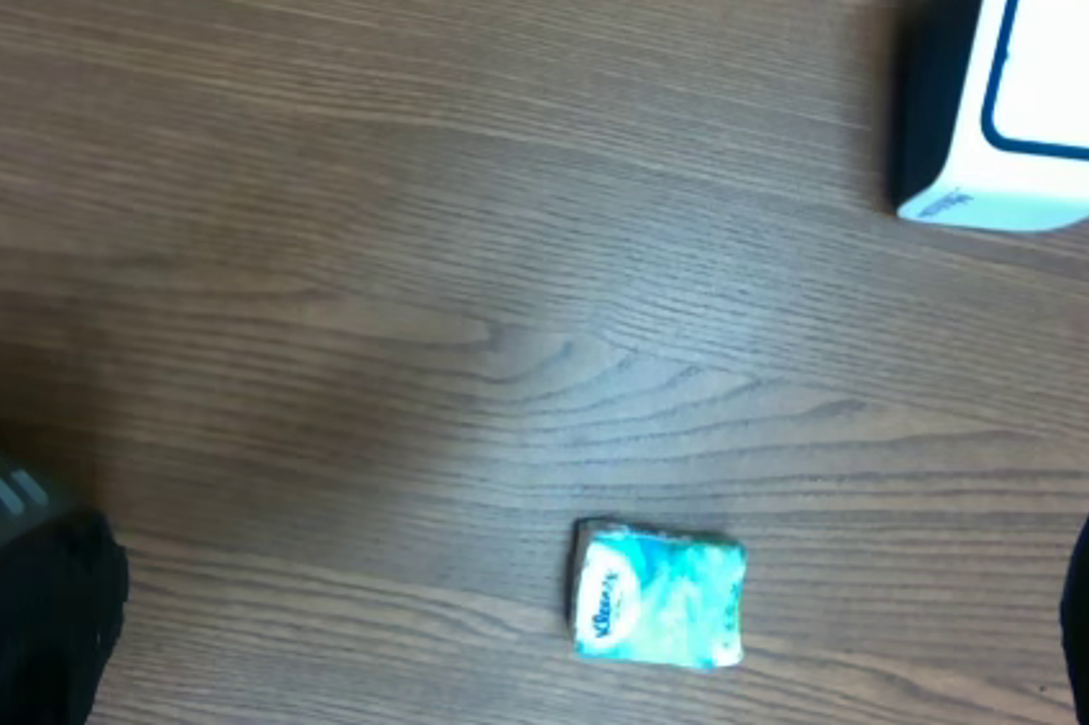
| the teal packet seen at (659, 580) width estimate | 73 millimetres |
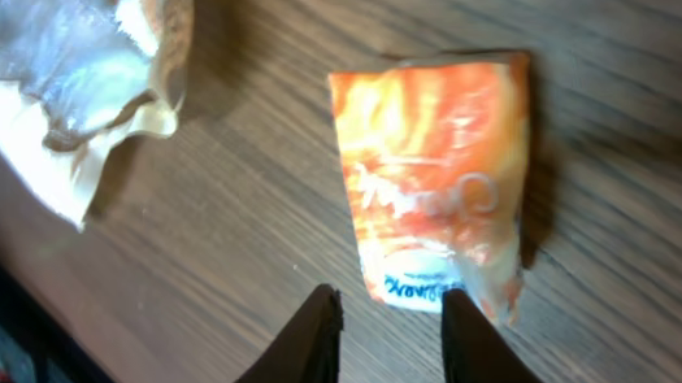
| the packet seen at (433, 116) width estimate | 50 millimetres |
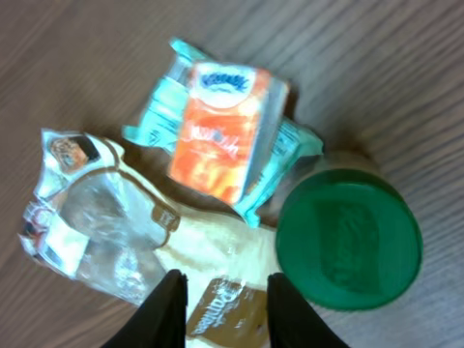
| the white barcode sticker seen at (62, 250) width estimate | 29 millimetres |
